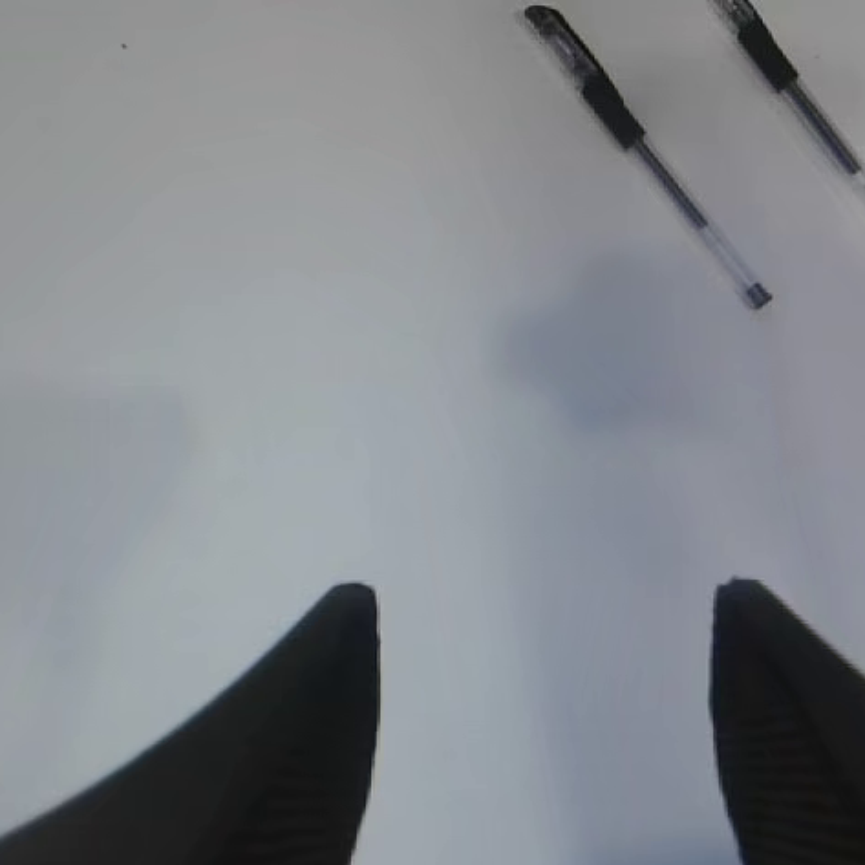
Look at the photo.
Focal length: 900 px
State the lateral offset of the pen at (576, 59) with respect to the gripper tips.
1.4 centimeters right.

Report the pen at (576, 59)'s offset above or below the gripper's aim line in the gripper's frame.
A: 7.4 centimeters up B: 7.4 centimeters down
A

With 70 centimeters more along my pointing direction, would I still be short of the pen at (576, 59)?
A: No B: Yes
A

